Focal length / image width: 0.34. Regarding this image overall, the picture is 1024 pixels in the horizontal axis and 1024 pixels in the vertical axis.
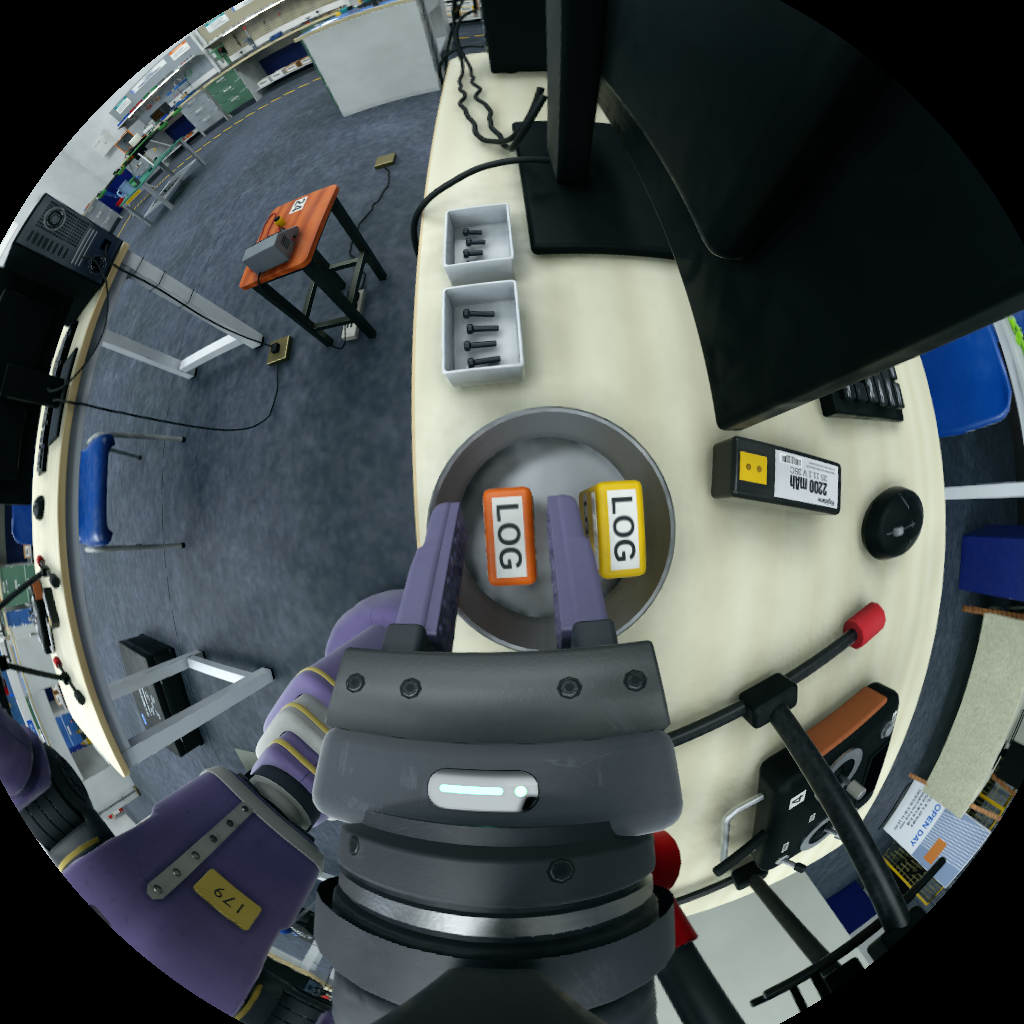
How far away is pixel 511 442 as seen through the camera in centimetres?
19.2

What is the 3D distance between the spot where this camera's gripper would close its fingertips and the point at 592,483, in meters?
0.083

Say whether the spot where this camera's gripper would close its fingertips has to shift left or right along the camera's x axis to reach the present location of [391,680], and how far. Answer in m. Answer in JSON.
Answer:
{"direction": "left", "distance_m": 0.023}

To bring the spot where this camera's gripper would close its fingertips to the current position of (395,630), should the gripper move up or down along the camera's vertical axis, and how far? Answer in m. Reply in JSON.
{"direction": "down", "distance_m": 0.029}

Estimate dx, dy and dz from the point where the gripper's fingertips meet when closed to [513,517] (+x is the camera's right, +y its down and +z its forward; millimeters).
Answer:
(3, 1, 7)

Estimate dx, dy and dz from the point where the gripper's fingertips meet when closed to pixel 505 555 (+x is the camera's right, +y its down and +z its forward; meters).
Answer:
(0.000, 0.016, 0.007)

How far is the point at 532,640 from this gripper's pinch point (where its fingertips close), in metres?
0.066

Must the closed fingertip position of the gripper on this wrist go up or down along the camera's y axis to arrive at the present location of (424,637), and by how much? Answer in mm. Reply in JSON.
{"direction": "down", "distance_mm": 30}

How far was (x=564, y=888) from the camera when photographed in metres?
0.026

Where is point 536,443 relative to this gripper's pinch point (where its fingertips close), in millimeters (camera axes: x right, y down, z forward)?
(16, -41, 67)

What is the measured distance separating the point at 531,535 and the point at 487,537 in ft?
0.058

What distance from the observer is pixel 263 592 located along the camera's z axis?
100.8 centimetres

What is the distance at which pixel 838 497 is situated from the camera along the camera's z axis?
0.519ft

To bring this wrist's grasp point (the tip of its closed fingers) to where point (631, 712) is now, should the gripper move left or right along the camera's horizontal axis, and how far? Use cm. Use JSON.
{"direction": "right", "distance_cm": 2.4}

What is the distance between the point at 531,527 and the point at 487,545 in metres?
0.019

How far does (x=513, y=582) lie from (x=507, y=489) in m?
0.037

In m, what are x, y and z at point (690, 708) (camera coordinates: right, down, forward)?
(0.124, 0.136, 0.193)

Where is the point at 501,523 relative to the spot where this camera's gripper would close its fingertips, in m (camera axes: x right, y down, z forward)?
(-0.002, 0.003, 0.007)

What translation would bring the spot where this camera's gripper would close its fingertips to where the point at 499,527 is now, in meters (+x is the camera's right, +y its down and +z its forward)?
(-0.003, 0.005, 0.007)

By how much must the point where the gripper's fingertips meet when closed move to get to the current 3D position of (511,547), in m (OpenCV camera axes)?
(0.002, 0.013, 0.007)
